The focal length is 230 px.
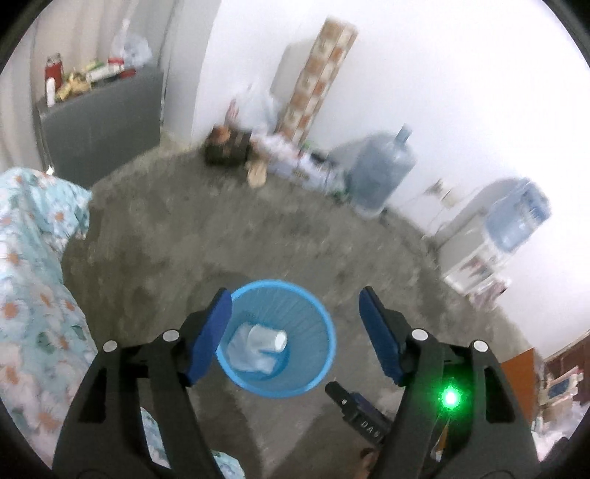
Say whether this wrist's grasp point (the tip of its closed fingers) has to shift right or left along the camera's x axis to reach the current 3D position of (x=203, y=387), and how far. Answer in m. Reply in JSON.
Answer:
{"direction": "left", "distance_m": 0.242}

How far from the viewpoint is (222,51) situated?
26.98 inches

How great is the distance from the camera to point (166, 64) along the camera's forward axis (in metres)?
0.71

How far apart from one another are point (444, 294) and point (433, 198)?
54.9 centimetres

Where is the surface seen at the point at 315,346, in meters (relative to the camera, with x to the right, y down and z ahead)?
(0.044, 0.270, 0.506)

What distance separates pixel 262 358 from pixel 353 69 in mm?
1297

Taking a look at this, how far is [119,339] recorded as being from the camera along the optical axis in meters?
0.43

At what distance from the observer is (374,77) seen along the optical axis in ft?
2.95

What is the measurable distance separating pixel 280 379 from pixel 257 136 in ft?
3.25

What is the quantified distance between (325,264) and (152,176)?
31.43 inches

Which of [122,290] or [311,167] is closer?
[122,290]

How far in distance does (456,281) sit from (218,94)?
1620 mm

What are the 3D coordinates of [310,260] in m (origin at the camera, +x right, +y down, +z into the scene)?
(0.051, 0.090, 0.839)

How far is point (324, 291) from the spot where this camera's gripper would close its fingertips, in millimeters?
674

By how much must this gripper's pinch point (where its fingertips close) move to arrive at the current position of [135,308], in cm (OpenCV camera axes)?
(-45.7, 17.0, 37.1)

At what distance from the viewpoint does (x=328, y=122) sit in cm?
115.3

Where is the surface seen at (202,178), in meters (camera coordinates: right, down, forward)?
(-0.398, -0.244, 0.888)

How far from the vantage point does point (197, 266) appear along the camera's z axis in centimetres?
65.9

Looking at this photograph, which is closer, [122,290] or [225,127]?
[122,290]

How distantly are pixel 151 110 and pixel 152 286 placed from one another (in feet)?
2.35

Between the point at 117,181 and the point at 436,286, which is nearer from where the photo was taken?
the point at 117,181

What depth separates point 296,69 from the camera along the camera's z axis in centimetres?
104.5

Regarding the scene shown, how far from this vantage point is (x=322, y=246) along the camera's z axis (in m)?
0.90

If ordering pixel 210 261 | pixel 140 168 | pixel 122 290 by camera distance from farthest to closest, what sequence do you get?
1. pixel 140 168
2. pixel 210 261
3. pixel 122 290

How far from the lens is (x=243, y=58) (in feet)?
2.65

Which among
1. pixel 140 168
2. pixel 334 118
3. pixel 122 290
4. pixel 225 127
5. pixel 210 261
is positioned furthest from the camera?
pixel 334 118

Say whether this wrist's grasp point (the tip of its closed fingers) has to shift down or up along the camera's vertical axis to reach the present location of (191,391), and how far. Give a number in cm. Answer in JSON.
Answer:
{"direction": "down", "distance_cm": 36.6}
